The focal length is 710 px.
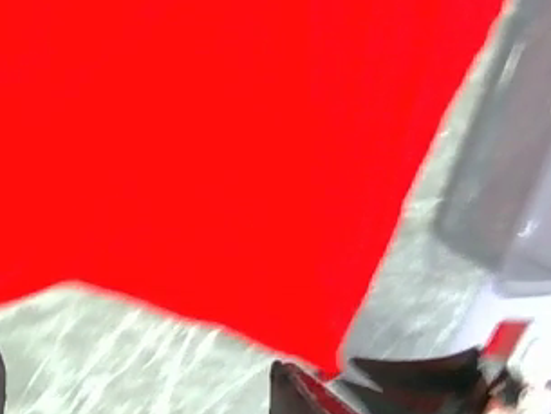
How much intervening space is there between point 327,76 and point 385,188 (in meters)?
0.162

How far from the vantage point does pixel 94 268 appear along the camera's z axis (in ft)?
1.279

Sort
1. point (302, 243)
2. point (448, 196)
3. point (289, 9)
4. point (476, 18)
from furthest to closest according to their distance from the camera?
1. point (448, 196)
2. point (476, 18)
3. point (302, 243)
4. point (289, 9)

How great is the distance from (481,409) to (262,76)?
0.291 meters

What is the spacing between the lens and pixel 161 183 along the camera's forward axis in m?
0.410

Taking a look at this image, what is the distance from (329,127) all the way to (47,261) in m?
0.244

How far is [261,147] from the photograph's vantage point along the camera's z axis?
0.471 m

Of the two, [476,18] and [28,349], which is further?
[476,18]

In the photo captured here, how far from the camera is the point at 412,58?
588 millimetres

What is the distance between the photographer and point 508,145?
0.724 m

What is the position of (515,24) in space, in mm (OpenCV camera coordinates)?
(218, -166, 717)

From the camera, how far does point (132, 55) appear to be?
360 mm

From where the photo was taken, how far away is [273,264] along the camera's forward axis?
53.3 cm

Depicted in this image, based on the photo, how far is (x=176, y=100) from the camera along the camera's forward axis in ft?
1.298

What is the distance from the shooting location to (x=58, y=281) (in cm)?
37.2

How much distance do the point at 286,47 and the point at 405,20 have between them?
0.468 feet

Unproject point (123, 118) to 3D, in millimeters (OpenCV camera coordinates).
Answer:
(-79, -46, 369)

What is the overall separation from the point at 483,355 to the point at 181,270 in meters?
0.222

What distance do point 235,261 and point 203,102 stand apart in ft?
0.419

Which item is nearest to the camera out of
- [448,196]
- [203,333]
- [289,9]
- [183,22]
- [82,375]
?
[183,22]

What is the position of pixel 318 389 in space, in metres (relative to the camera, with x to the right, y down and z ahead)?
(0.008, 0.032, 0.126)

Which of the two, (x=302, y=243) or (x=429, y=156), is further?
(x=429, y=156)

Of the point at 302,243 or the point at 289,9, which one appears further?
the point at 302,243
